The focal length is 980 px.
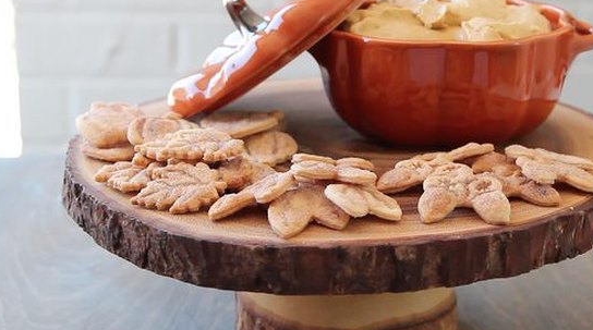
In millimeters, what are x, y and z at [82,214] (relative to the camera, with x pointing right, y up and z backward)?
(-148, -34, -684)

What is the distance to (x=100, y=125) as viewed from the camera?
0.77 m

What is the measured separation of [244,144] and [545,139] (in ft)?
0.82

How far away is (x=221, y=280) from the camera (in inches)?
23.9

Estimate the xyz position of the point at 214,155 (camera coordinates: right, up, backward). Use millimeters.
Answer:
(-58, 7, -693)

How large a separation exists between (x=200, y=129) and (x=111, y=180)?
0.09 meters

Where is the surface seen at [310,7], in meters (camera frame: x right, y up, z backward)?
(0.01, 0.12, -0.75)

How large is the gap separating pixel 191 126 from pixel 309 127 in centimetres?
12

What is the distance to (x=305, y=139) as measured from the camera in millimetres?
811

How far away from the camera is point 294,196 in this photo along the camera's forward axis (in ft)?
2.10

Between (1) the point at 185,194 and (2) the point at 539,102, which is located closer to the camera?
(1) the point at 185,194

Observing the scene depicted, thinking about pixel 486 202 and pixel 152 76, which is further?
pixel 152 76

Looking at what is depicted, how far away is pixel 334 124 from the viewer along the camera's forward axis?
86 cm

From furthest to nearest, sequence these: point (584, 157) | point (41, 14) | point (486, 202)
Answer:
1. point (41, 14)
2. point (584, 157)
3. point (486, 202)

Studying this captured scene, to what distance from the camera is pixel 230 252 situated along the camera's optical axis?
1.97 ft

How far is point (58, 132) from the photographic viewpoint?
142cm

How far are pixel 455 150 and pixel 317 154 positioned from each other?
11 cm

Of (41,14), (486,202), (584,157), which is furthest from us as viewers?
(41,14)

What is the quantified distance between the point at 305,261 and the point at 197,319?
31 centimetres

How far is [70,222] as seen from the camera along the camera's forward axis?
1.10m

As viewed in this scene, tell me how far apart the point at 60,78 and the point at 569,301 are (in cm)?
80

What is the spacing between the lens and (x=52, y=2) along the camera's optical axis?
1354mm
